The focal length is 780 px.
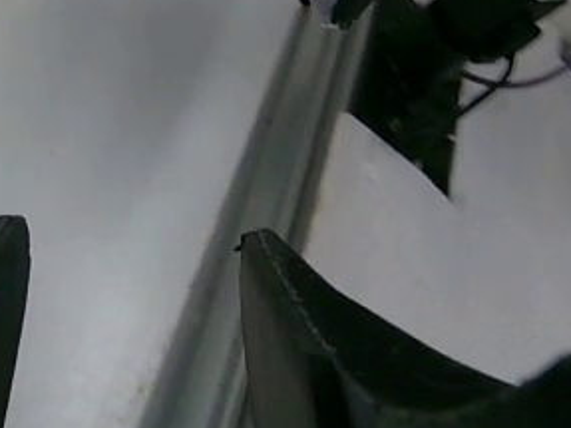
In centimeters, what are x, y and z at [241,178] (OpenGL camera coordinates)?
(-3.0, 2.4, -52.1)

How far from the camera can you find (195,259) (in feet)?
1.533

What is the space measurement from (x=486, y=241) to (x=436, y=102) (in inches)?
4.91

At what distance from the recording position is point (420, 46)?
0.658m

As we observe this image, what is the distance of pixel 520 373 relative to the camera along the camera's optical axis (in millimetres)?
633

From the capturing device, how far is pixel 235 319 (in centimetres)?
47.0

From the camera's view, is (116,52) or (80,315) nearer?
(80,315)

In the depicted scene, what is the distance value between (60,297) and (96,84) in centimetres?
14.3

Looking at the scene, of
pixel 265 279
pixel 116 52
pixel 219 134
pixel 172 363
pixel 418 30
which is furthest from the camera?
pixel 418 30

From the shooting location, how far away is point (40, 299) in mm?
386

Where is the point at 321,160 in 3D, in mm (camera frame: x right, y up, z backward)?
(24, 40, -580)

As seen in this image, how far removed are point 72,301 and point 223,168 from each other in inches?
6.12

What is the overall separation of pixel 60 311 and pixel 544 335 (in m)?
0.431

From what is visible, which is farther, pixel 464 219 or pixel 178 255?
pixel 464 219

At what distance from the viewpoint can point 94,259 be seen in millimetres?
418

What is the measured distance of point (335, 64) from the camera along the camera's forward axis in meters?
0.645

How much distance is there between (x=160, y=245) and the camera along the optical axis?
45.2cm

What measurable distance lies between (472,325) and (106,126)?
32.0 centimetres

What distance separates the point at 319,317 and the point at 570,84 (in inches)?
36.26

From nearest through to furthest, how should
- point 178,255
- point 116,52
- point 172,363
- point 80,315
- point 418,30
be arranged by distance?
1. point 80,315
2. point 172,363
3. point 178,255
4. point 116,52
5. point 418,30

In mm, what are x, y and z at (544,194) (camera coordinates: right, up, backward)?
(241, 21, -785)

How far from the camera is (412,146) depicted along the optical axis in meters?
0.655

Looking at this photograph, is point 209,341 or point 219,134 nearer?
point 209,341
